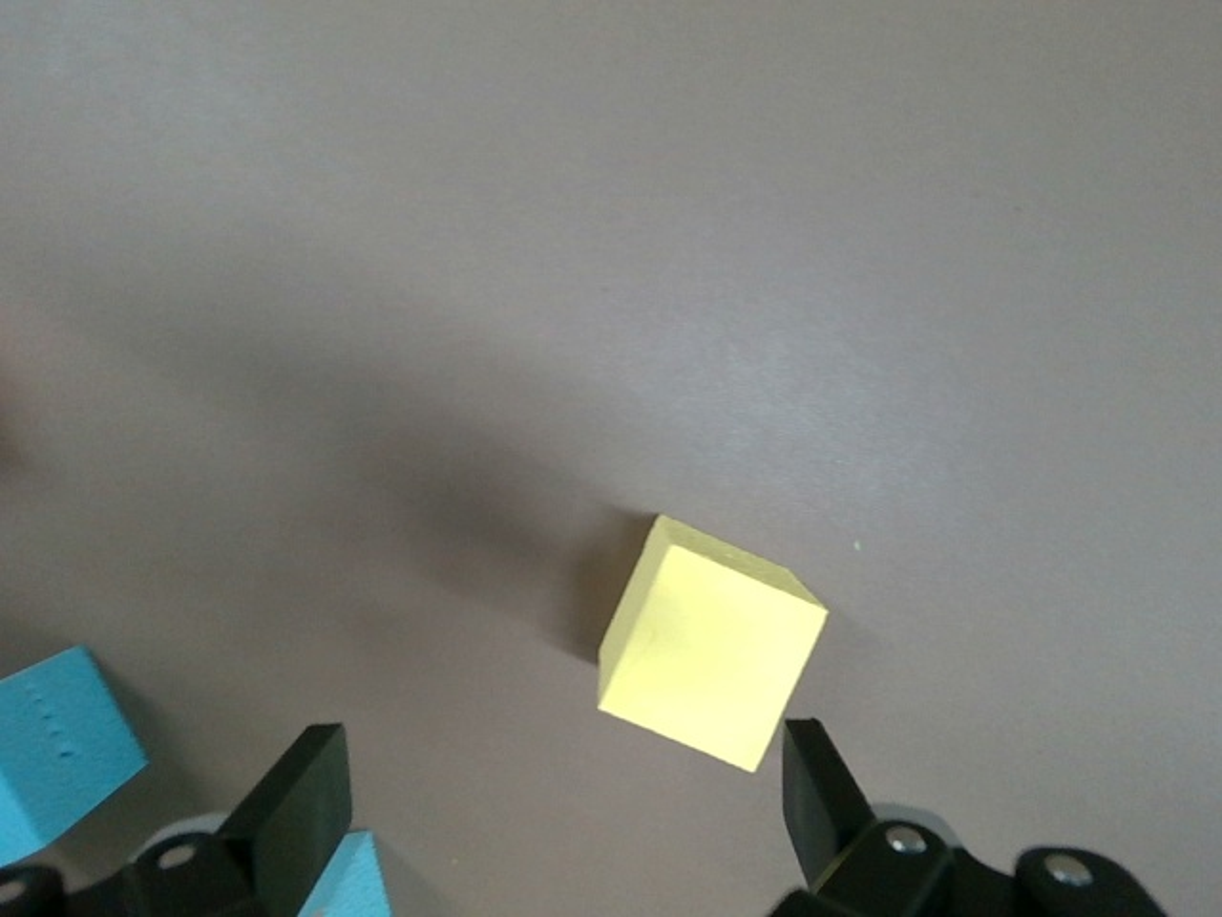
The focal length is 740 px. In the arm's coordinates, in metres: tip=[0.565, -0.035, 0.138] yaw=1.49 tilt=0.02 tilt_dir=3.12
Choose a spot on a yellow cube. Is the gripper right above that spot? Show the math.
Yellow cube: pixel (715, 629)
Where the gripper would land: (586, 574)
Offset right in the picture ≈ 0.046 m
Offset up in the picture ≈ -0.006 m
Picture right, in the arm's axes = (cos(yaw), sin(yaw)) = (cos(1.49), sin(1.49)) = (0.081, 0.997)
Picture up, in the arm's axes = (-sin(yaw), cos(yaw)) = (-0.997, 0.081)
Move = offset right × picture right + offset up × picture up = 0.046 × (0.081, 0.997) + (-0.006) × (-0.997, 0.081) = (0.010, 0.045) m
Target = tip + move = (0.565, -0.035) + (0.010, 0.045) = (0.575, 0.010) m
Distance to move = √(0.010² + 0.045²) = 0.046 m
Lined up (within 0.02 m)? 0.046 ≥ 0.02, so no
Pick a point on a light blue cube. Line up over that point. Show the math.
Light blue cube: pixel (69, 749)
Where the gripper would land: (586, 574)
Offset right in the picture ≈ -0.199 m
Offset up in the picture ≈ -0.059 m
Picture right, in the arm's axes = (cos(yaw), sin(yaw)) = (cos(1.49), sin(1.49)) = (0.081, 0.997)
Picture up, in the arm's axes = (-sin(yaw), cos(yaw)) = (-0.997, 0.081)
Move = offset right × picture right + offset up × picture up = -0.199 × (0.081, 0.997) + (-0.059) × (-0.997, 0.081) = (0.043, -0.203) m
Target = tip + move = (0.565, -0.035) + (0.043, -0.203) = (0.608, -0.238) m
Distance to move = √(0.043² + (-0.203)²) = 0.208 m
Lined up to begin with (within 0.02 m)? 0.208 ≥ 0.02, so no
